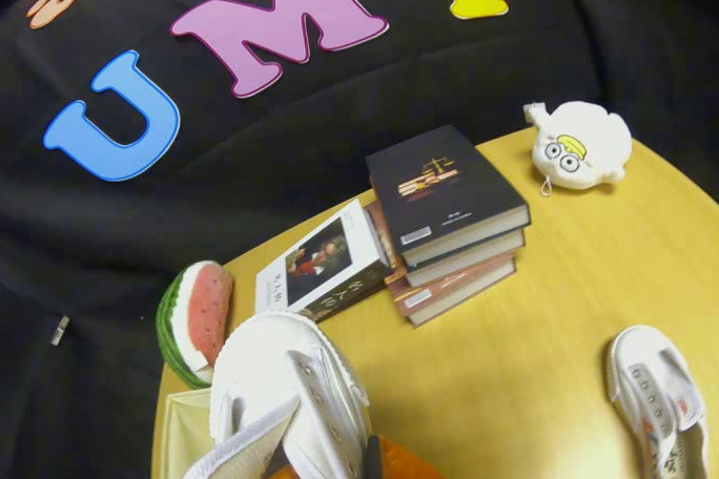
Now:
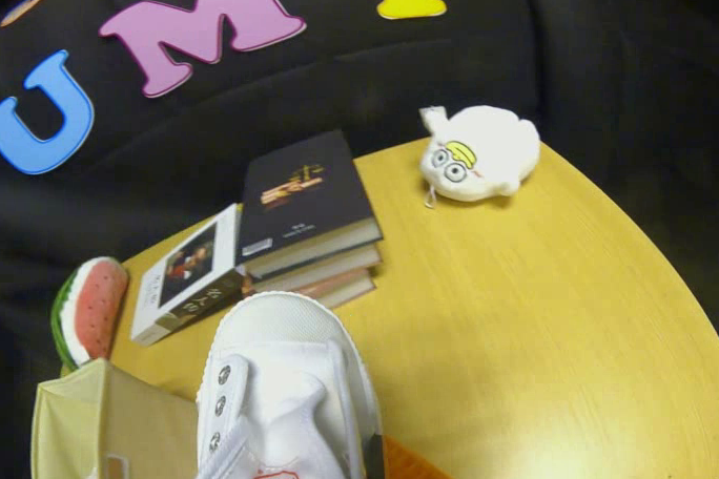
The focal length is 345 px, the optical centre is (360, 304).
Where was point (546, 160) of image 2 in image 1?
[635, 149]
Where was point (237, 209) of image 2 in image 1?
[363, 204]
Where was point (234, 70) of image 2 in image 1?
[322, 70]
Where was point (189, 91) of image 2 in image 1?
[280, 91]
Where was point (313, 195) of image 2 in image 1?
[454, 186]
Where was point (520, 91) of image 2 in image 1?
[586, 85]
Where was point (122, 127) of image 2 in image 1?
[209, 129]
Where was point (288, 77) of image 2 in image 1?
[379, 76]
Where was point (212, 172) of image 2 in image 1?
[311, 172]
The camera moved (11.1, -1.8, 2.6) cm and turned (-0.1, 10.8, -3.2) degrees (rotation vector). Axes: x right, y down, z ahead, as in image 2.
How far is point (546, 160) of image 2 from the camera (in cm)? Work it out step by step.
Same point in image 1: (635, 149)
Lens distortion: too large to triangulate
Estimated depth ≈ 48.0 cm
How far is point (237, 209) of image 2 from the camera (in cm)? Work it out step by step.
Same point in image 1: (363, 204)
Lens distortion: too large to triangulate
Estimated depth ≈ 52.6 cm
